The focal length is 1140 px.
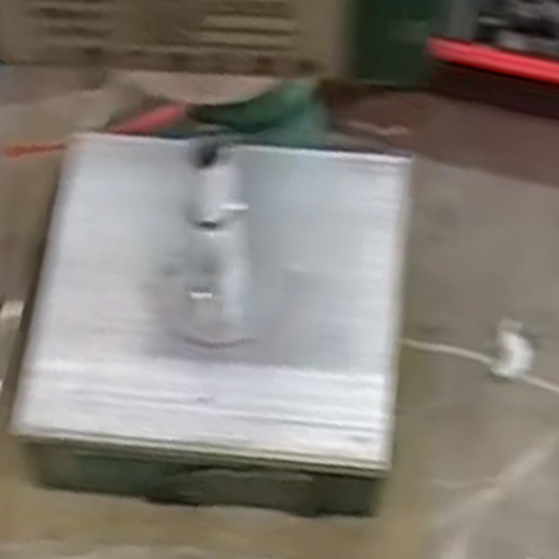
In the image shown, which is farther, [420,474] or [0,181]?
[0,181]

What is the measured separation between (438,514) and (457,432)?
3.2cm

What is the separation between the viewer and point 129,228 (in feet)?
1.314

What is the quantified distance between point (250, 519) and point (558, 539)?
11.0 centimetres

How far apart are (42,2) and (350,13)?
5.3 cm

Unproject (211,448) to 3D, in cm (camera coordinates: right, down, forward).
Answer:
(-2.2, 5.5, 37.0)

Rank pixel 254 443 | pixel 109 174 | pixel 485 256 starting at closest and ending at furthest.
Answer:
pixel 254 443
pixel 109 174
pixel 485 256

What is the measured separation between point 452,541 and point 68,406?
14.5 cm

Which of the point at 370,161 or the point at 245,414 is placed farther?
the point at 370,161

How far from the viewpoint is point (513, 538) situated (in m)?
0.404

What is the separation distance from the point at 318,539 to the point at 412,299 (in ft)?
0.326

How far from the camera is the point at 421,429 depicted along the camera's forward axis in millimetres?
422

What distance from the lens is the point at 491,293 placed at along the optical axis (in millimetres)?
446

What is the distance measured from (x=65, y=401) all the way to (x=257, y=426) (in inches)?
2.51

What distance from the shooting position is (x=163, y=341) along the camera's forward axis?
388 millimetres

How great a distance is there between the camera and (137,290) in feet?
1.291

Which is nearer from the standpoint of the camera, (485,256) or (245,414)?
(245,414)

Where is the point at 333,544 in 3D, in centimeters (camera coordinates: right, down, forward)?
(1.9, 9.4, 40.2)

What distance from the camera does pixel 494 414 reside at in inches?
16.74

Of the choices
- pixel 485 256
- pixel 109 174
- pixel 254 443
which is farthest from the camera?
pixel 485 256

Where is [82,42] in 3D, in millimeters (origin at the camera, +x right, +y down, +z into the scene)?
(-35, -42, 210)

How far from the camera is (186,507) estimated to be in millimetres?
402

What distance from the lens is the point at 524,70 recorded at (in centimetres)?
47.6
